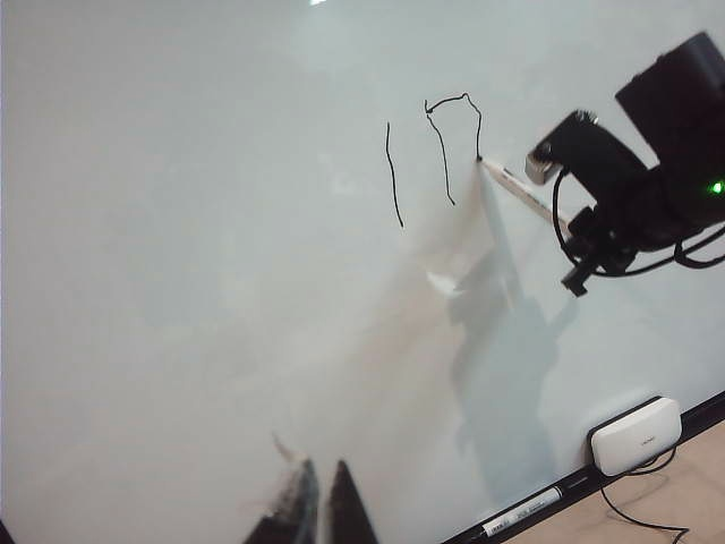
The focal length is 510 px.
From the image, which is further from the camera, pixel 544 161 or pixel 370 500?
pixel 370 500

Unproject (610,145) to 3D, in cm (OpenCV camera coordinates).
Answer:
(18.7, -10.1, 40.7)

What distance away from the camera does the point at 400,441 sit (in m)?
0.570

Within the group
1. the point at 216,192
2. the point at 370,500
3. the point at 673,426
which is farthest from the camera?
the point at 673,426

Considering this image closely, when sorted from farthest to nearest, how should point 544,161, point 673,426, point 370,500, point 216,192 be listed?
point 673,426 → point 370,500 → point 216,192 → point 544,161

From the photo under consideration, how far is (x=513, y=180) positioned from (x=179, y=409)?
40.7 cm

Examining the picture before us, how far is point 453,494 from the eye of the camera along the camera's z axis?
605 mm

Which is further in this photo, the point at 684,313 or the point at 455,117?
the point at 684,313

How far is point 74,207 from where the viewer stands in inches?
16.98

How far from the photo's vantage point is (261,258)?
48.6 centimetres

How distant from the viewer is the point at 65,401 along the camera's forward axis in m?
0.456

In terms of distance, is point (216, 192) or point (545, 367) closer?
point (216, 192)

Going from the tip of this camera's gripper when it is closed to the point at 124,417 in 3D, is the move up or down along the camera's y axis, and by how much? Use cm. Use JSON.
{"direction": "down", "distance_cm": 9.5}

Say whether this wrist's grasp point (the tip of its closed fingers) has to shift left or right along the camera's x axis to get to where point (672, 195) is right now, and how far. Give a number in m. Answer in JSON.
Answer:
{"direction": "right", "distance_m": 0.217}

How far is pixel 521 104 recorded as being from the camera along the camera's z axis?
541 millimetres

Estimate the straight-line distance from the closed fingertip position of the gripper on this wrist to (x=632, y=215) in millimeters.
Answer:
375

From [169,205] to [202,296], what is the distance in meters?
0.086

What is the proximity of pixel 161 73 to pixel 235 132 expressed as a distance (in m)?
0.073

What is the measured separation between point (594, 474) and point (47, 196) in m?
0.665

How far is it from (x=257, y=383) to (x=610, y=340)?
426mm

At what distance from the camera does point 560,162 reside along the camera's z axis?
41.9cm

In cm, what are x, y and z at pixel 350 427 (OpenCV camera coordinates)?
(-2.3, 16.5, 54.8)

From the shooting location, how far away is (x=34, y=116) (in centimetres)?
41.0

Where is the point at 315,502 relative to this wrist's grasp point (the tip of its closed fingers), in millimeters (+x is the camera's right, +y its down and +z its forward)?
(-51, 207, 456)

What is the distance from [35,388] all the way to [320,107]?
0.352 metres

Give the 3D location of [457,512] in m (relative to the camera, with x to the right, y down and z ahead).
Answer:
(0.100, 0.283, 0.611)

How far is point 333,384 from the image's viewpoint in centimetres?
53.3
